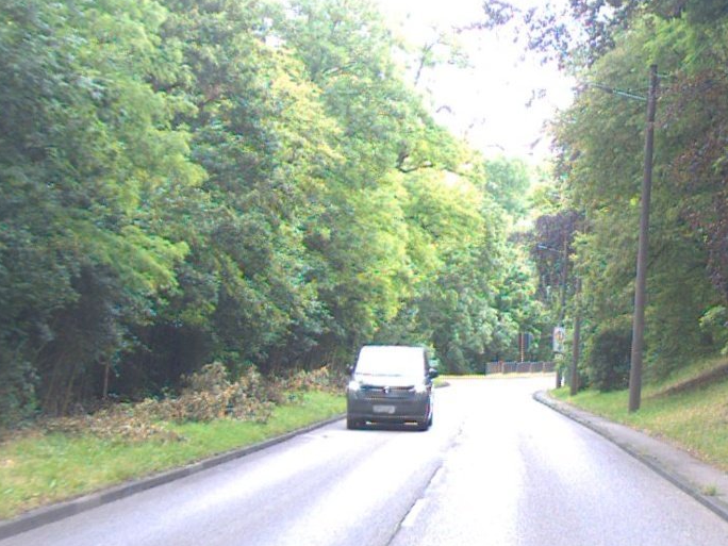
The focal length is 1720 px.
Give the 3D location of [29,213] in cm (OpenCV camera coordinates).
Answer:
(-447, -75, 2413)

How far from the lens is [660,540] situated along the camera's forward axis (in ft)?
50.0

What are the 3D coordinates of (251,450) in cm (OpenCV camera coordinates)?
(-183, 278, 2853)

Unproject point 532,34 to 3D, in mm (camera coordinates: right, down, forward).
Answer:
(3358, -4504, 34224)

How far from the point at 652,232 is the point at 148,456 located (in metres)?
31.1

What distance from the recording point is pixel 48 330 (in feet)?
90.3

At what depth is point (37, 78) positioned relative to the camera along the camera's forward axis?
78.6 feet

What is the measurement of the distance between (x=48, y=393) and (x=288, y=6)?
34.5 meters

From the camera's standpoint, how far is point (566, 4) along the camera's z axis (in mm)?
33171

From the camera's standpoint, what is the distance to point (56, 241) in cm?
2582

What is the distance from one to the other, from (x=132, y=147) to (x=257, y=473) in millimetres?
5397

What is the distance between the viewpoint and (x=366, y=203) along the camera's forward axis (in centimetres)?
6259

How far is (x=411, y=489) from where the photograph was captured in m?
21.2

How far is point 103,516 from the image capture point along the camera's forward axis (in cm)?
1730

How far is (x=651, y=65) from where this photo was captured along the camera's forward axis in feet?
161
